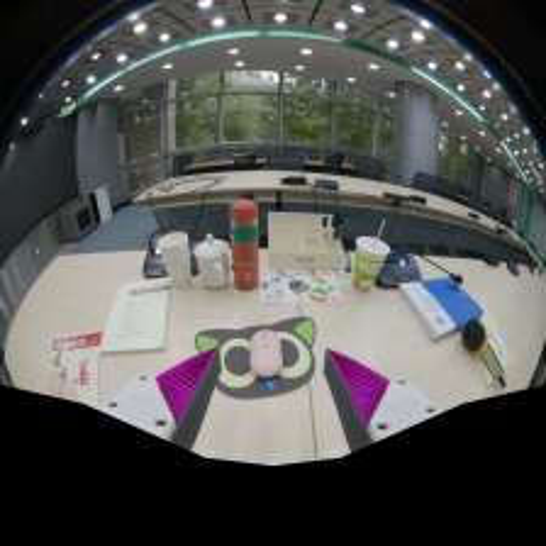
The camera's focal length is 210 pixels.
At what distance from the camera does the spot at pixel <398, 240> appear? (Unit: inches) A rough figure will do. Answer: 82 inches
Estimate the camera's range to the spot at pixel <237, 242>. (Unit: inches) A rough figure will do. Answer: 19 inches
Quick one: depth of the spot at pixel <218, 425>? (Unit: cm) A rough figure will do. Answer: 27 centimetres
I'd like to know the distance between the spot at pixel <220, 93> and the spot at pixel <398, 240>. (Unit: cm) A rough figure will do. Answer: 466 centimetres
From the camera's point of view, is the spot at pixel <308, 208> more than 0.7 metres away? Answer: Yes
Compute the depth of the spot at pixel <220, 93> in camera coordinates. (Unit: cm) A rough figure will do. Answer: 338 centimetres
